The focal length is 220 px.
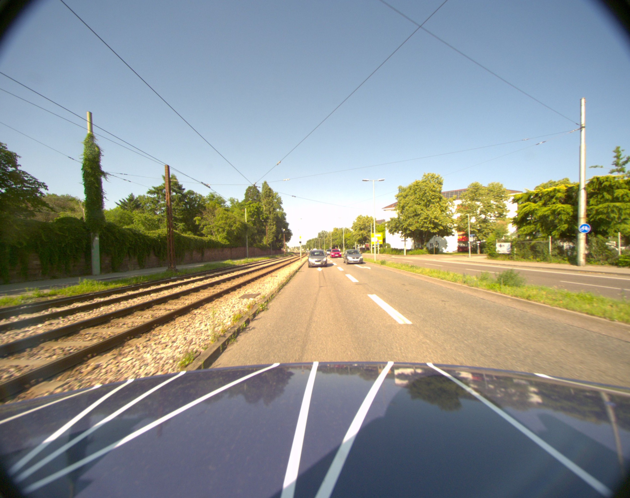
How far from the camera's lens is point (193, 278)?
14.0m

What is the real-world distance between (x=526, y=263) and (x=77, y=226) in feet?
105

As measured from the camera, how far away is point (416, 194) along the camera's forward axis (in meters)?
42.3

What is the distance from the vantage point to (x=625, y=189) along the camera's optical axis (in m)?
13.2

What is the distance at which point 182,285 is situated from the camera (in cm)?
1162

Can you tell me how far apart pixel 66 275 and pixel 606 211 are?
33.0 metres

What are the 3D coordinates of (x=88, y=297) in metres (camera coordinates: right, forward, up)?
(-8.70, 8.43, -1.74)

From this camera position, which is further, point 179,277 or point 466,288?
point 179,277

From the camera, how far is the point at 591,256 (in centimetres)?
1469

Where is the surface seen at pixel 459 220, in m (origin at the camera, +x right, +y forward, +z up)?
(24.24, 37.47, 5.25)

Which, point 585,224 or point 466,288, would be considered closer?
point 466,288

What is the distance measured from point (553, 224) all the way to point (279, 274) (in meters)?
21.6

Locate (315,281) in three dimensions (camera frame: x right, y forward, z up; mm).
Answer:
(-41, 11476, -1579)

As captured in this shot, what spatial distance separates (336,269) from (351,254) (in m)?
5.31

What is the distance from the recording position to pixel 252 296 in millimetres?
8202

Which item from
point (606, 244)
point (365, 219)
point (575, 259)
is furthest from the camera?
point (365, 219)

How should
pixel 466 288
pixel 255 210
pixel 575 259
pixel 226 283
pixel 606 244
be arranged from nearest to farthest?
pixel 466 288, pixel 226 283, pixel 606 244, pixel 575 259, pixel 255 210

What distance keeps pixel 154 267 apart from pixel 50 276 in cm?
780

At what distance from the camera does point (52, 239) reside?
12.0 meters

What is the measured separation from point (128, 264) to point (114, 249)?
1.89 metres

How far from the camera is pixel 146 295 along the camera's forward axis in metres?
8.34

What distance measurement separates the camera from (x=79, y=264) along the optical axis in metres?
13.6

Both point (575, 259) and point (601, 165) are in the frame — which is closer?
point (575, 259)
